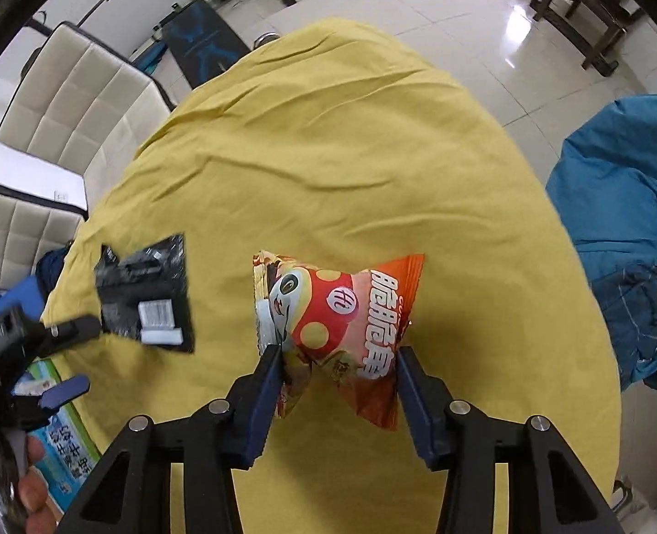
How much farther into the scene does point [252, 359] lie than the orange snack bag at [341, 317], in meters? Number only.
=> 0.061
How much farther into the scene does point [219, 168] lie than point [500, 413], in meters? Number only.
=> 0.041
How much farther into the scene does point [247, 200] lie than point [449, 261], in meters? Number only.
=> 0.028
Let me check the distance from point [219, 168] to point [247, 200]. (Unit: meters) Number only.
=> 0.034
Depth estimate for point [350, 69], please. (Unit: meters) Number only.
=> 0.155
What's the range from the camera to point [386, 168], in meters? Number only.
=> 0.144
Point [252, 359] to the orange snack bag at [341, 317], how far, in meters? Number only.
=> 0.089
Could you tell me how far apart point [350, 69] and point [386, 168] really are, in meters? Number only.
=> 0.081
